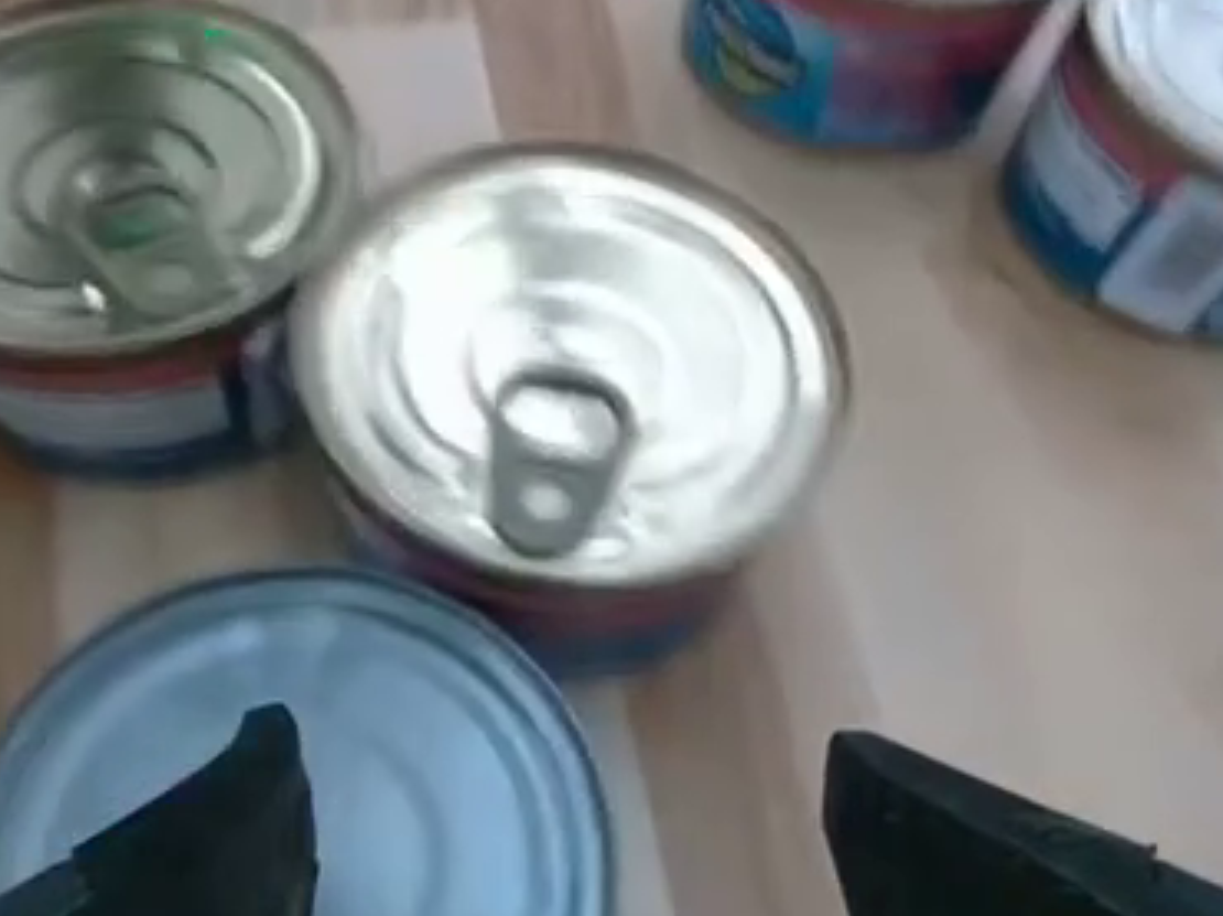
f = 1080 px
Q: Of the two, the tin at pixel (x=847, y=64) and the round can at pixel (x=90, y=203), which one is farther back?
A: tin
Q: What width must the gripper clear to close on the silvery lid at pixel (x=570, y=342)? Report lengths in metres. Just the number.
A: 0.080
